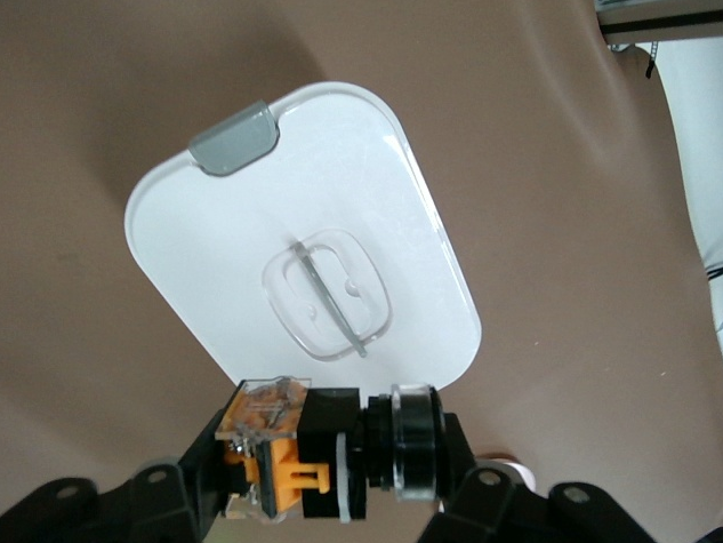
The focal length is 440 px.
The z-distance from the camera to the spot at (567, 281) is 25 inches.
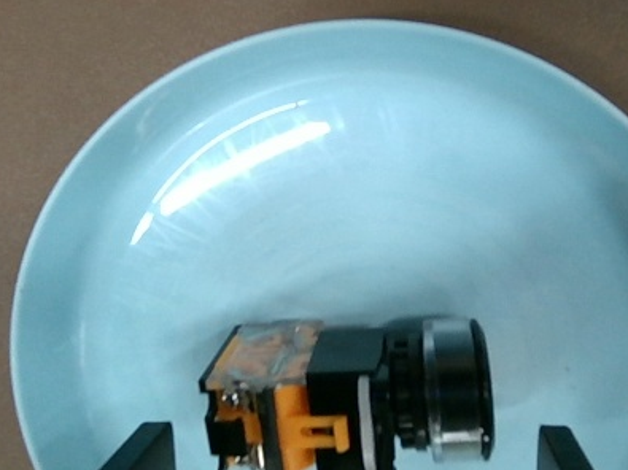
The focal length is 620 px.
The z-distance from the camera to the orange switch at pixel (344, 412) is 6 inches.
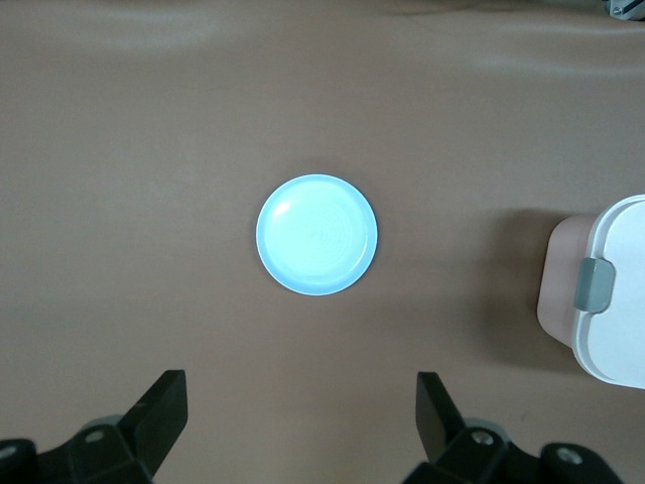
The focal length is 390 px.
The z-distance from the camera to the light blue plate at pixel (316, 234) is 24 inches.
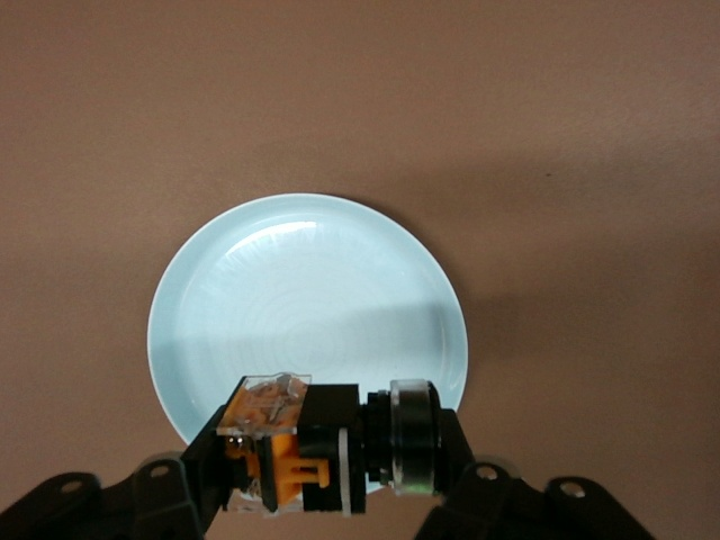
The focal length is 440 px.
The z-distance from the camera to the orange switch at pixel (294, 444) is 5 inches.
